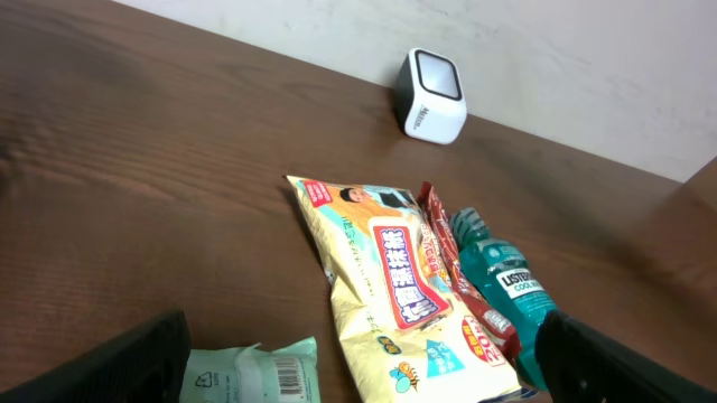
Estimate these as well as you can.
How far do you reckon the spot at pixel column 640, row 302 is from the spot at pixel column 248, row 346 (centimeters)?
approx. 46.5 cm
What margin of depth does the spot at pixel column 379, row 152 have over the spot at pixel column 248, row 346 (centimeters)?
approx. 22.5 cm
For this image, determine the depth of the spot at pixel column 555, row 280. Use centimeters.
approx. 40.3 cm
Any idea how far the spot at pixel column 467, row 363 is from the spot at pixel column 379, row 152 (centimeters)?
approx. 27.5 cm
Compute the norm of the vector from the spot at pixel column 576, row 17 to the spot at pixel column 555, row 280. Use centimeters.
approx. 43.2 cm
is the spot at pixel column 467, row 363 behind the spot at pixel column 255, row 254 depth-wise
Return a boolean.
false
